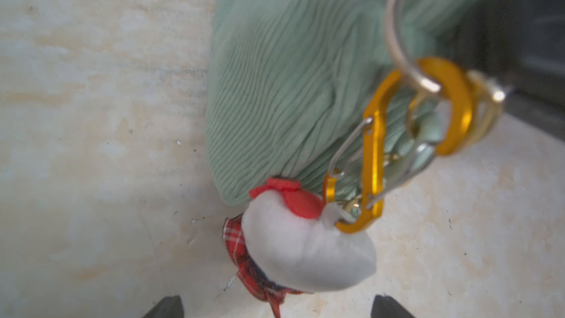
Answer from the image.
[INFO] the ribbed fabric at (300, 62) sideways correction: 10 mm right
[INFO] depth at the ribbed fabric: 80 mm
